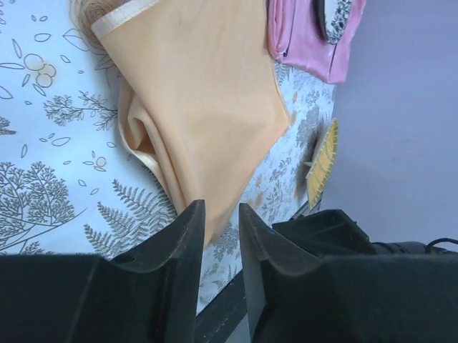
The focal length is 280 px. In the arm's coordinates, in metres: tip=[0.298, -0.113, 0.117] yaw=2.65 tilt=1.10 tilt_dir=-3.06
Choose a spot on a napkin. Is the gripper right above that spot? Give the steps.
Napkin: pixel (207, 93)
Where the gripper would land: (100, 172)
Offset right in the picture ~ 0.129 m
Offset up in the picture ~ 0.044 m
Picture right, in the arm's axes = (cos(yaw), sin(yaw)) = (cos(2.65), sin(2.65)) = (-0.882, 0.472)
Picture up, in the arm's axes = (-sin(yaw), cos(yaw)) = (-0.472, -0.882)
Move = offset right * picture right + offset up * picture up = 0.129 * (-0.882, 0.472) + 0.044 * (-0.472, -0.882) = (-0.135, 0.022) m
Goal = tip + move = (0.298, -0.113) + (-0.135, 0.022) = (0.163, -0.091) m
Distance to move = sqrt((-0.135)**2 + 0.022**2) = 0.137 m
Lined up (within 0.02 m)? 0.137 >= 0.02, so no
